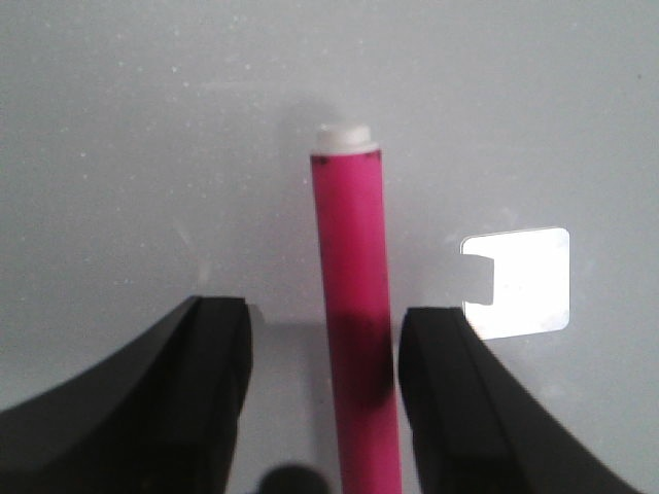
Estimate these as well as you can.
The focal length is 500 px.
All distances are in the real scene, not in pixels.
range pixel x=505, y=283 to pixel x=61, y=196: 107 millimeters.
pixel x=503, y=300 ↔ pixel x=129, y=337 distance: 93 millimeters.
pixel x=228, y=93 depth (from camera): 113 millimeters.
pixel x=619, y=64 / pixel x=228, y=93 distance: 90 millimeters.
